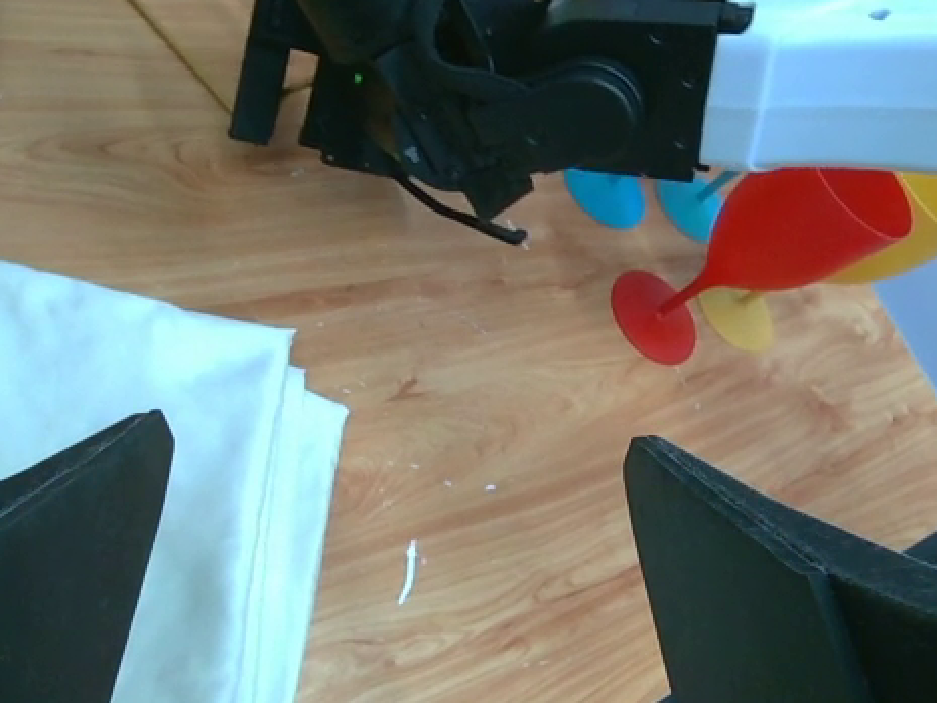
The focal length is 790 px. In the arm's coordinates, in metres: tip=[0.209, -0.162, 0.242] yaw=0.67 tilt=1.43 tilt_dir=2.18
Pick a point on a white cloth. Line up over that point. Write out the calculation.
White cloth: at (13, 361)
Spot straight below the gripper: (180, 639)
Error right in the image ≈ -0.090 m
Error up in the image ≈ 0.108 m
Image right, in the arm's axes = (cos(yaw), sin(yaw)) = (cos(0.67), sin(0.67)) = (0.784, 0.621)
Image up, in the arm's axes = (-sin(yaw), cos(yaw)) = (-0.621, 0.784)
Move = error right × image right + error up × image up = -0.090 × (0.784, 0.621) + 0.108 × (-0.621, 0.784) = (-0.138, 0.029) m
Goal = tip + move = (0.209, -0.162) + (-0.138, 0.029) = (0.071, -0.133) m
Length of the move = √((-0.138)² + 0.029²) = 0.141 m
Already lined up (within 0.02 m)? 0.141 ≥ 0.02, so no
